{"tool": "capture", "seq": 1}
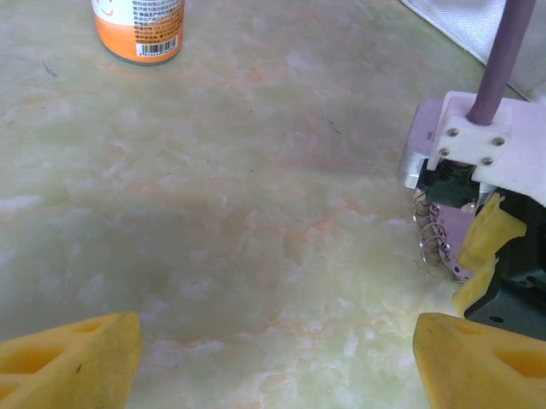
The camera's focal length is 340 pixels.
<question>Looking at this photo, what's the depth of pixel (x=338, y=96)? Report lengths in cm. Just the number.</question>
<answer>26.8</answer>
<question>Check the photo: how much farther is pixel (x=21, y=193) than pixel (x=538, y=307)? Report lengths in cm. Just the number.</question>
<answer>2.8</answer>
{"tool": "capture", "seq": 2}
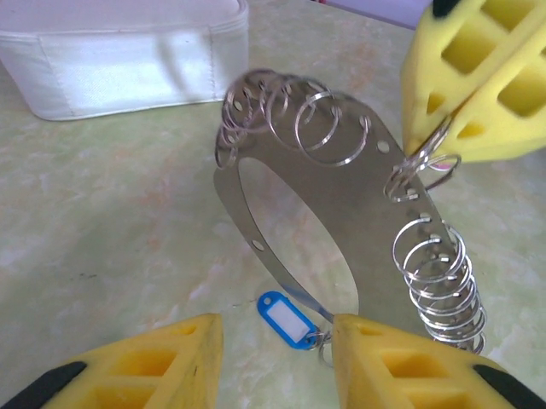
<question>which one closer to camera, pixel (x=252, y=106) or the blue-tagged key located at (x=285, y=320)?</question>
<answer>pixel (x=252, y=106)</answer>
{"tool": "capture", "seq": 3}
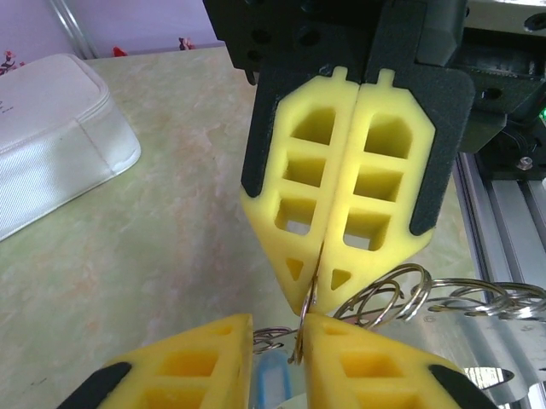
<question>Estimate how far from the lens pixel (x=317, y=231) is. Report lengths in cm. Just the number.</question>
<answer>8.7</answer>
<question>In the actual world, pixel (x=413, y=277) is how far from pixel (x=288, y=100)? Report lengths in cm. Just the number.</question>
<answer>22.7</answer>
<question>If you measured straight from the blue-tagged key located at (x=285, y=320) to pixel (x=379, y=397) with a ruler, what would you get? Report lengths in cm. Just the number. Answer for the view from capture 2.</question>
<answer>18.6</answer>
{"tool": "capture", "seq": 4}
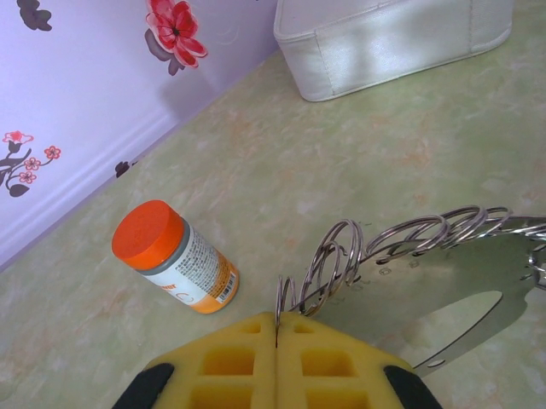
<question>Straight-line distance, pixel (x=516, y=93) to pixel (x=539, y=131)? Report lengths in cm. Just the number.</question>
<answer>5.6</answer>
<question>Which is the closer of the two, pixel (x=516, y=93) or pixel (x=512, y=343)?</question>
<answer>pixel (x=512, y=343)</answer>
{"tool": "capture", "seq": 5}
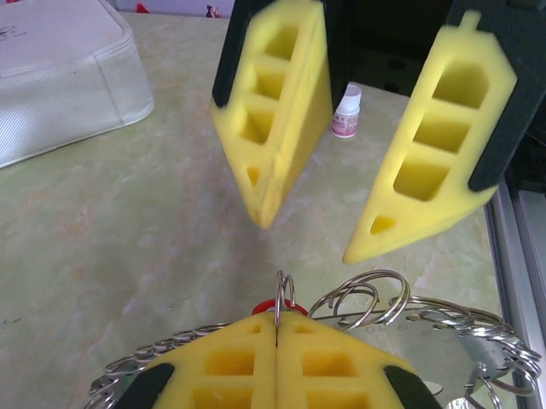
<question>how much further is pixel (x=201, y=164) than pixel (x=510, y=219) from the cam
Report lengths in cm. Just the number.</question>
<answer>6.1</answer>
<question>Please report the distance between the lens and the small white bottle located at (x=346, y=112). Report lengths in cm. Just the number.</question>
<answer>35.0</answer>
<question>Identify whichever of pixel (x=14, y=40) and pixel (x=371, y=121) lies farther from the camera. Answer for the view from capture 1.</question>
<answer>pixel (x=371, y=121)</answer>
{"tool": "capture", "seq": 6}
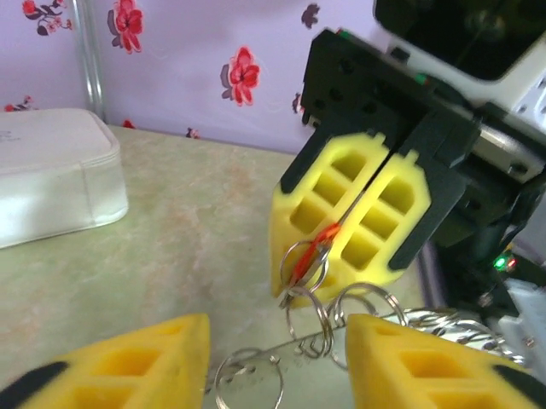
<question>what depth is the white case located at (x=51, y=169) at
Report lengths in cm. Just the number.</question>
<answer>36.1</answer>
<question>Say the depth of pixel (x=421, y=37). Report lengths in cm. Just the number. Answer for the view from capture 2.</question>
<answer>8.9</answer>
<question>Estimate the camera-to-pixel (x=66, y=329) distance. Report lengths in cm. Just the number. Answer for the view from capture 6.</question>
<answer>28.5</answer>
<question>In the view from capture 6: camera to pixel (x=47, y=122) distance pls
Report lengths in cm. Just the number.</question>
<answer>47.0</answer>
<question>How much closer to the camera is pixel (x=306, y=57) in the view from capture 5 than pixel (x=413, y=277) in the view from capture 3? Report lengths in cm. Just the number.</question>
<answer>17.6</answer>
